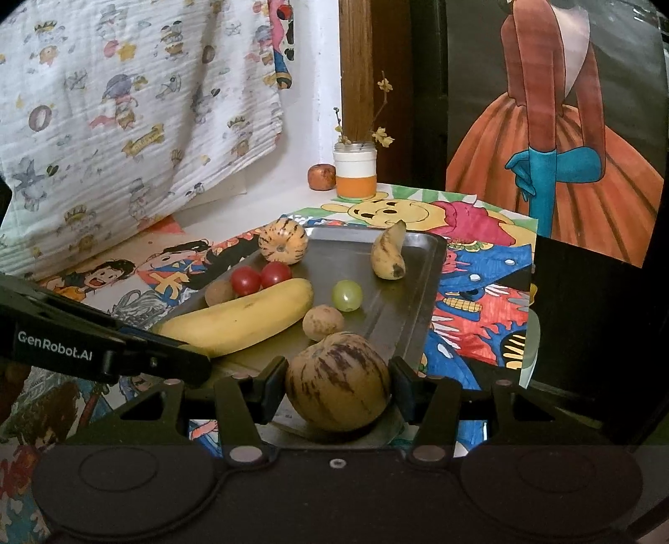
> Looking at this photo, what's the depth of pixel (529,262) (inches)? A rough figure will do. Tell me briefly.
Pixel (529,262) lies at roughly 12 in from the camera.
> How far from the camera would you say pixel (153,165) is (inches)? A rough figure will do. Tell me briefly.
The z-distance from the camera to pixel (153,165) is 15 in.
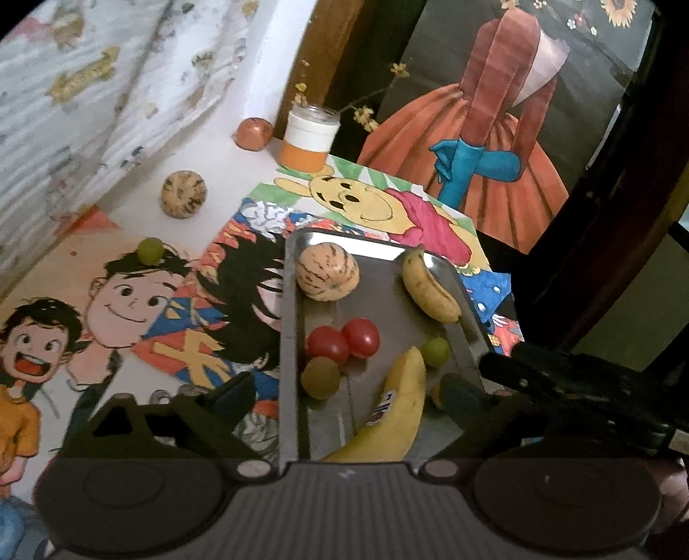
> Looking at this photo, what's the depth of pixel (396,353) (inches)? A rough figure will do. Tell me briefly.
Pixel (396,353) lies at roughly 11 in from the camera.
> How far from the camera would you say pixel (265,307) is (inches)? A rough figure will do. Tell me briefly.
The z-distance from the camera to pixel (265,307) is 10 in.
